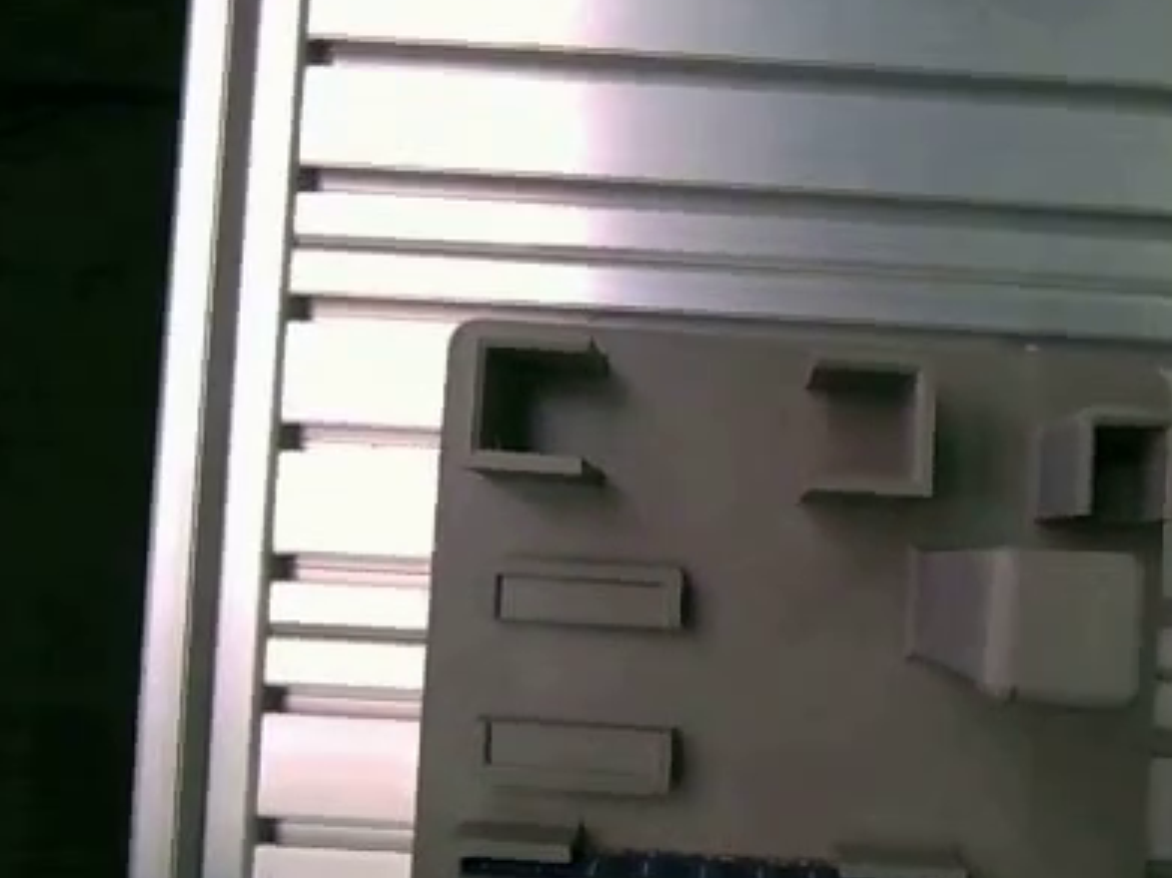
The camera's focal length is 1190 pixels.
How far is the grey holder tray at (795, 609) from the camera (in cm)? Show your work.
Real size ~ 21.6 cm
Edge pixels: (428, 665), (1149, 709)
Size in pixels = sqrt((1149 - 428)**2 + (709 - 665)**2) = 722 px
Depth = focal length * real size / size in pixels = 1190 * 21.6 / 722 = 35.6 cm
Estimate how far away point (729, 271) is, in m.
0.364
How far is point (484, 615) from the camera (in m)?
0.351
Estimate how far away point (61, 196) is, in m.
1.147
